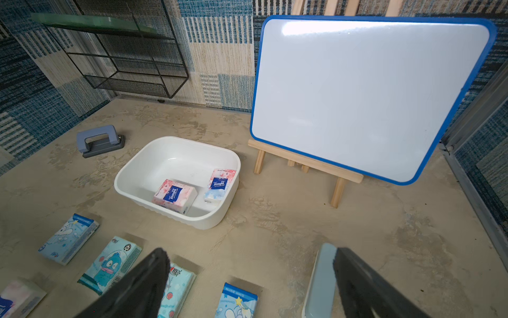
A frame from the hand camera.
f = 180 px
Operator: If the gripper pushed the tissue packet at (110,267) sideways away from itself, which way would the tissue packet at (110,267) slide, left or right, from the camera's view?
Robot: left
Operator: Where, right or left, would the tissue packet at (110,267) be in a left-right mirrored copy of the picture?
Robot: right
